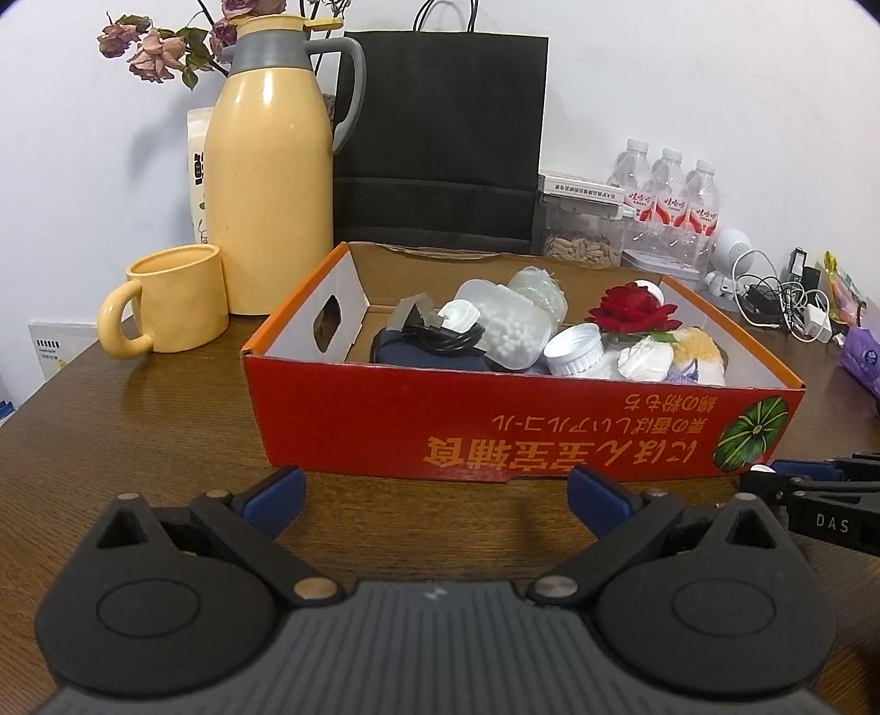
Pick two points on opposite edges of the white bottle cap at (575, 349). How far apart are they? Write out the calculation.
True size ≈ 3.9 cm
Endpoints: (546, 361), (601, 339)
Apparent size = sqrt((601 - 546)^2 + (361 - 339)^2) = 59 px
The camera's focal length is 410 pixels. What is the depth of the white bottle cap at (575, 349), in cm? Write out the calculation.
Depth = focal length * true size / apparent size = 410 * 3.9 / 59 = 27.1 cm
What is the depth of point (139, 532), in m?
0.07
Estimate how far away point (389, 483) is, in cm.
21.0
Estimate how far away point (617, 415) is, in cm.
18.7
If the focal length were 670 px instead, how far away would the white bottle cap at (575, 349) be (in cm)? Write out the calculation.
Depth = focal length * true size / apparent size = 670 * 3.9 / 59 = 44.3 cm
